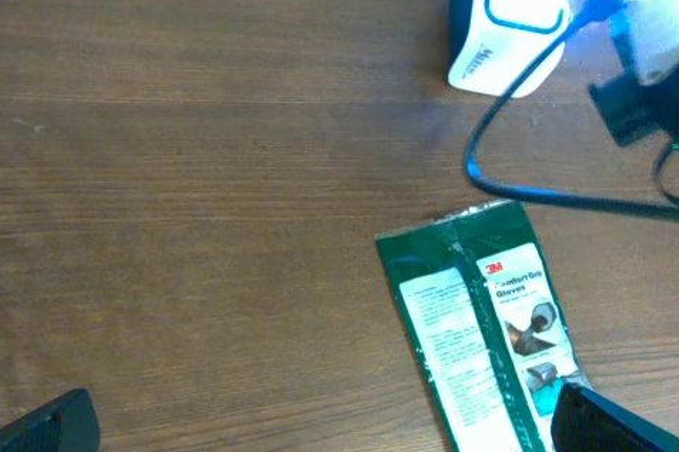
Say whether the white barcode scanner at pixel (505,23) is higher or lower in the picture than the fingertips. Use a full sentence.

In the picture, the white barcode scanner at pixel (505,23) appears higher than the fingertips.

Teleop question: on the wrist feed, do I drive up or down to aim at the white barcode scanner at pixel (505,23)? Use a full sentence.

For pointing at the white barcode scanner at pixel (505,23), the required shift in the wrist image is up.

